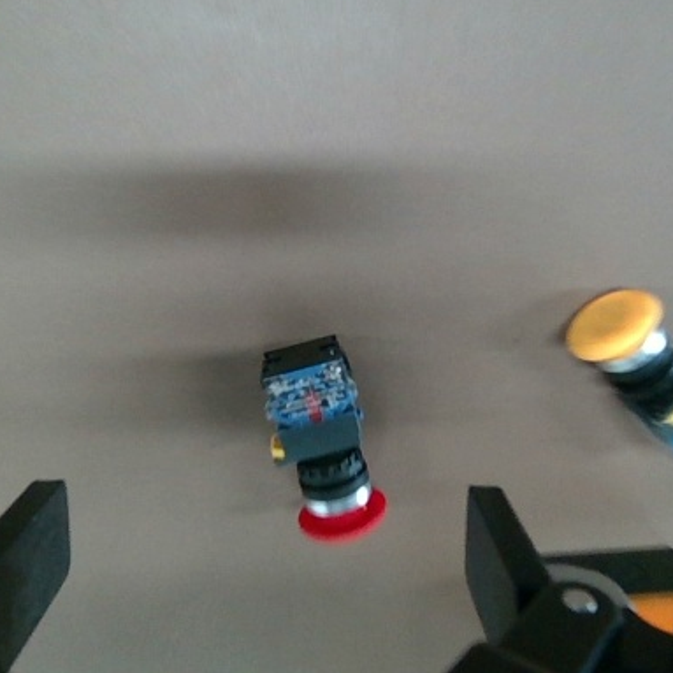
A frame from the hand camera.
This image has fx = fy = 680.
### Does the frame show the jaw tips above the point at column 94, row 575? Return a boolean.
True

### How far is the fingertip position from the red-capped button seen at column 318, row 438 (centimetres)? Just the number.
11.0

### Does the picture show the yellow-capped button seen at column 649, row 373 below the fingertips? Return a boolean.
False

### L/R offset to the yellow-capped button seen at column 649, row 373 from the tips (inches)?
5.7 to the right

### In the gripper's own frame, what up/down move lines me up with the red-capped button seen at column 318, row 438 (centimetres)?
2.6 down

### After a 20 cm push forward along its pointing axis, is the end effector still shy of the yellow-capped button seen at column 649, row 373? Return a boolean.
False

